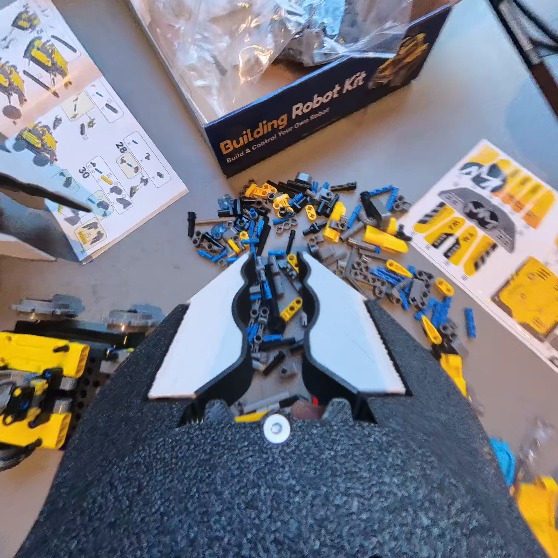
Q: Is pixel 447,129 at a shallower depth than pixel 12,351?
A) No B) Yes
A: A
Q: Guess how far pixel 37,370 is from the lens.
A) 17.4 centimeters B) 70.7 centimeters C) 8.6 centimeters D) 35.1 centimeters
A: A
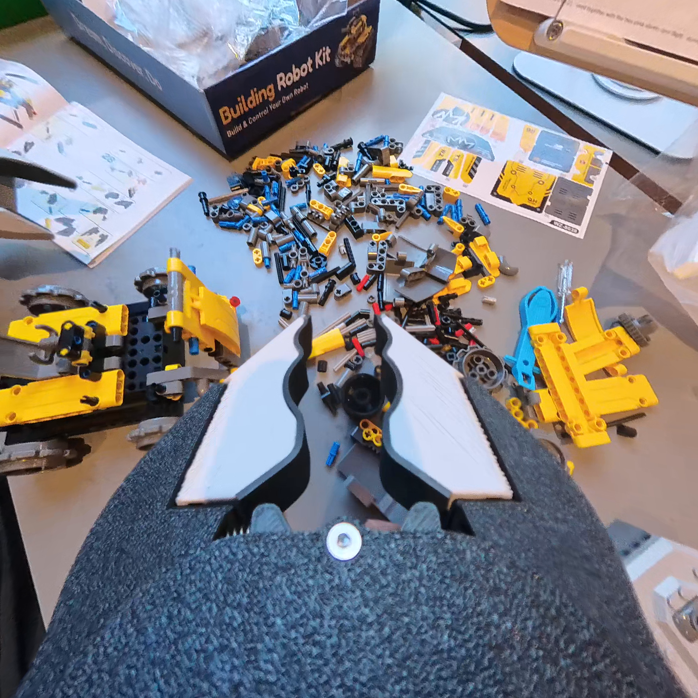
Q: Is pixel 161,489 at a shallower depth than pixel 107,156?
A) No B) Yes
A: B
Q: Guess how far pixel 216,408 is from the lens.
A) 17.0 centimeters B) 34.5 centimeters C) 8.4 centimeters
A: C
